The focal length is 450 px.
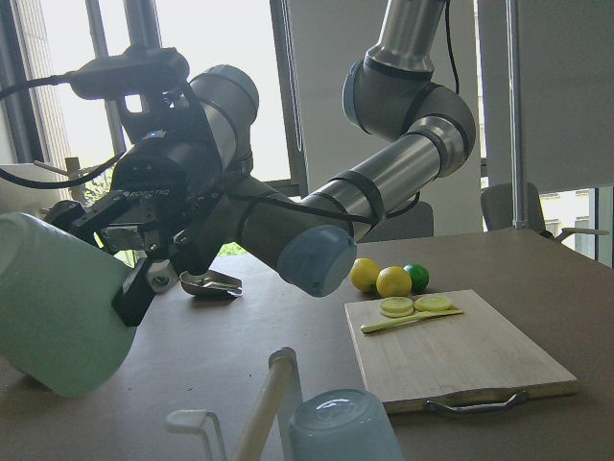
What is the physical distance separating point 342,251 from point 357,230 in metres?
0.061

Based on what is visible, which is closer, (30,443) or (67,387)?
(67,387)

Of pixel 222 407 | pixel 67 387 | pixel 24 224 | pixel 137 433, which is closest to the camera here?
pixel 24 224

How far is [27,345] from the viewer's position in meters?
0.210

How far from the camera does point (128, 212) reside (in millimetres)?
321

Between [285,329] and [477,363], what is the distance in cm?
32.8

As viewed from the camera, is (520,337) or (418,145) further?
(520,337)

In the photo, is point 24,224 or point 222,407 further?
point 222,407

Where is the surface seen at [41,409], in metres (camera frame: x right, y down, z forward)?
(-0.363, 0.241, 0.607)

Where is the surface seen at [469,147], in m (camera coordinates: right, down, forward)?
(0.219, -0.116, 0.604)

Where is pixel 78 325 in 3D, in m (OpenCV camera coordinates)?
(-0.114, 0.046, 0.221)

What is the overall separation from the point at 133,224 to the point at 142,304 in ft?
0.233

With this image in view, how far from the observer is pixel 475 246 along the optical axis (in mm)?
1174

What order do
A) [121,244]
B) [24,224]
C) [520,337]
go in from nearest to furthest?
[24,224] < [121,244] < [520,337]

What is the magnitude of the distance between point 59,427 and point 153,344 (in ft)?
0.778

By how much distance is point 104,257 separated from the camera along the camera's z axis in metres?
0.248

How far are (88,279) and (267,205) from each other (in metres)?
0.237

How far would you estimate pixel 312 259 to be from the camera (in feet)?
1.368

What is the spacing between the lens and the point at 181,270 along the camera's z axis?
27.4 cm

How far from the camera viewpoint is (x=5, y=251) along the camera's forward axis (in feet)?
0.670

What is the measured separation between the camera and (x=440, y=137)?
1.858 ft

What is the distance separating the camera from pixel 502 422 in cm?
47.3
